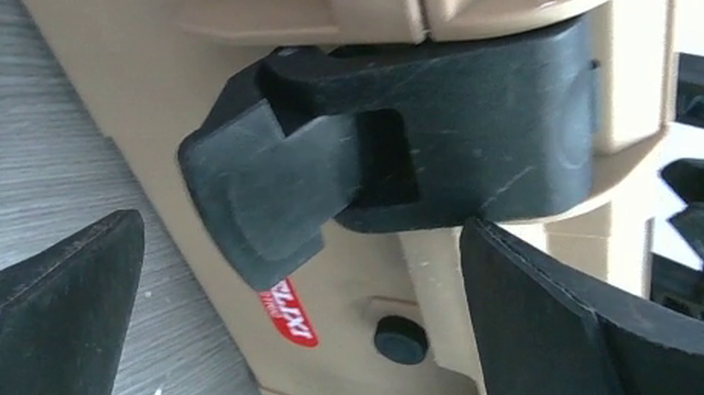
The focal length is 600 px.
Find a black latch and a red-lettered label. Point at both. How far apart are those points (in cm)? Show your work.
Black latch: at (428, 135), depth: about 13.2 cm
Red-lettered label: at (283, 306), depth: about 28.2 cm
Difference in the image plane: about 8.4 cm
Depth difference = 28.2 - 13.2 = 15.0 cm
Total distance = sqrt(difference in the image plane^2 + depth difference^2) = sqrt(8.4^2 + 15.0^2) = 17.2 cm
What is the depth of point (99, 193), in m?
0.268
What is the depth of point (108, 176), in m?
0.272
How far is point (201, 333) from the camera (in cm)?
33.5
